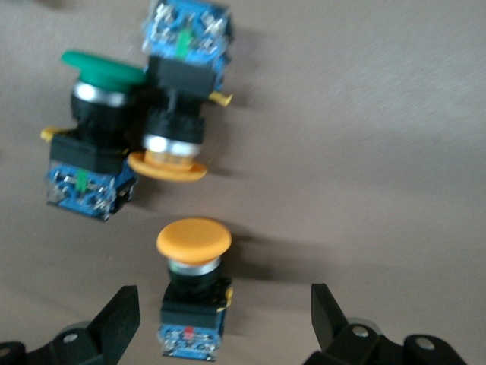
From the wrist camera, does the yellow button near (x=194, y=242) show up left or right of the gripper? Left
